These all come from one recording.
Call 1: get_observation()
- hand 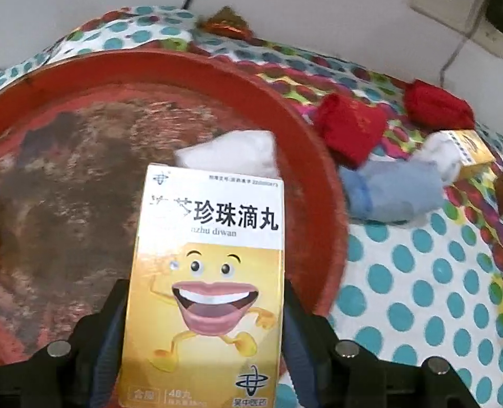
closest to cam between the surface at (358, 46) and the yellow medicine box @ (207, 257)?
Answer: Of the surface at (358, 46) and the yellow medicine box @ (207, 257), the one in front from the camera's view is the yellow medicine box @ (207, 257).
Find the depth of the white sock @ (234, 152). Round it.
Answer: The white sock @ (234, 152) appears at a camera distance of 8 inches.
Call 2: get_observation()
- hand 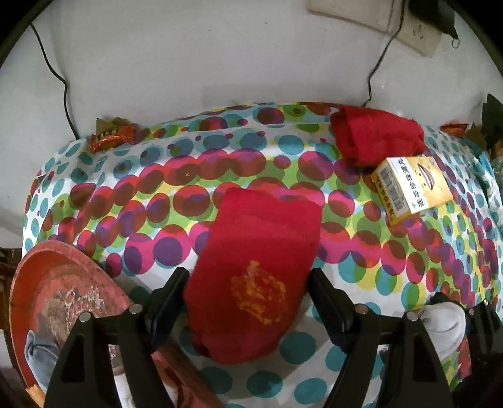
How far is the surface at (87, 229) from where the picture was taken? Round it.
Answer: The distance between the lens and the surface at (87, 229) is 5 inches.
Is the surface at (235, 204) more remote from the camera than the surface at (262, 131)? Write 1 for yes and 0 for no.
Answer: 0
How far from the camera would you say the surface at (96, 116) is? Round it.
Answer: Seen from the camera, the surface at (96, 116) lies at a depth of 6 inches.
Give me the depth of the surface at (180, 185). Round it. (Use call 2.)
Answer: The surface at (180, 185) has a depth from the camera of 6 inches.
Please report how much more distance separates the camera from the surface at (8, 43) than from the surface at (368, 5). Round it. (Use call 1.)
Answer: The camera's distance to the surface at (8, 43) is greater than its distance to the surface at (368, 5) by 4 inches.
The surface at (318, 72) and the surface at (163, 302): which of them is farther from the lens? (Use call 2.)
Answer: Given the surface at (318, 72) and the surface at (163, 302), the farther one from the lens is the surface at (318, 72).
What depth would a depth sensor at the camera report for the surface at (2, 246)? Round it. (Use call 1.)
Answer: The estimated depth of the surface at (2, 246) from the camera is 7 inches.
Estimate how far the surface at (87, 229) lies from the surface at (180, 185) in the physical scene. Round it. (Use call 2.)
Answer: A string stretched from the surface at (180, 185) to the surface at (87, 229) would measure 4 inches.
